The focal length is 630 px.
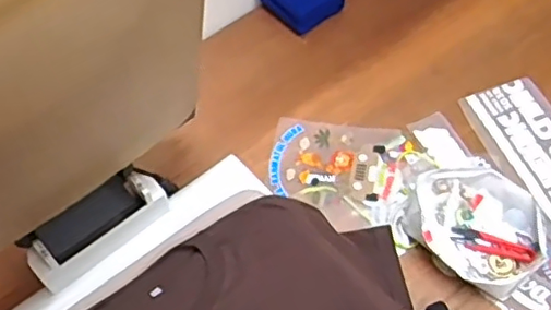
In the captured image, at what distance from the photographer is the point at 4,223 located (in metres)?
0.71

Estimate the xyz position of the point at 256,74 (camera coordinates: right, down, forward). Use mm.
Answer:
(-30, -128, 1058)

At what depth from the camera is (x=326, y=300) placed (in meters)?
0.73

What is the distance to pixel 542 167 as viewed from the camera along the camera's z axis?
37.40 inches

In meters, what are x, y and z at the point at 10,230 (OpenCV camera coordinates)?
(-0.309, 0.090, 0.729)

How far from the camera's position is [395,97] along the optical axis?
3.392 ft

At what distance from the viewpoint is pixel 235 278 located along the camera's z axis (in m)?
0.75

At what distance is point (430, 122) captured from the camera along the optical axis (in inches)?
38.80

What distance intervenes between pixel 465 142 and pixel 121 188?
0.53 metres

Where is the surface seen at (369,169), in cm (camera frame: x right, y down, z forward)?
(14.2, 2.5, 94.7)

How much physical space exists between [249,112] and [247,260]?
1.090 feet

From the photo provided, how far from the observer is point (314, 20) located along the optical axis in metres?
1.09

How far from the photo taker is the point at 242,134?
1.00 meters

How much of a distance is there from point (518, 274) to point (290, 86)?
1.515 feet

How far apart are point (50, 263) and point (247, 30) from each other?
0.54m

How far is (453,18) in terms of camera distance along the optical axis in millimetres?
1122

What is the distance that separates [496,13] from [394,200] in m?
0.43

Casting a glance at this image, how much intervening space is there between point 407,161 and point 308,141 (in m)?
0.15
